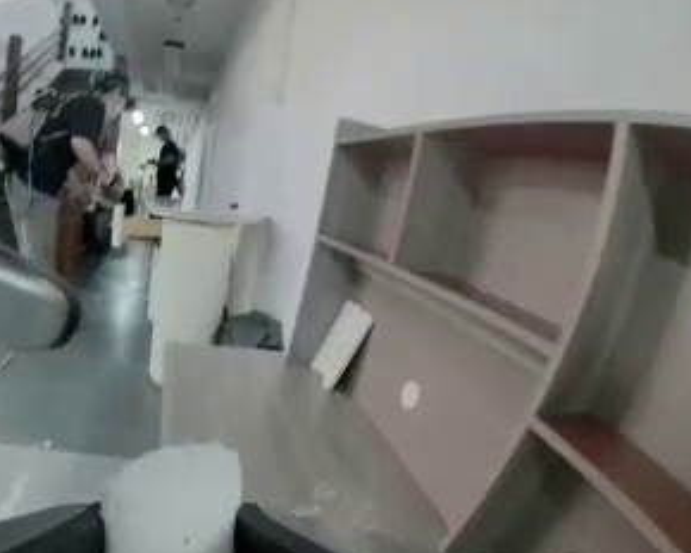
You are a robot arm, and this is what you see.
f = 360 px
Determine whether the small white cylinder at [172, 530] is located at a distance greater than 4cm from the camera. Yep.
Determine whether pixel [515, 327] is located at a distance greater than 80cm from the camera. Nope.
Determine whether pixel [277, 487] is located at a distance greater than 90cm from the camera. Nope.
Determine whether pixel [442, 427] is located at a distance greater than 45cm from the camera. Yep.
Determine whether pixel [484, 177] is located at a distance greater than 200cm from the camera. Nope.
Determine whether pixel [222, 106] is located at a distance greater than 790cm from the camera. Nope.
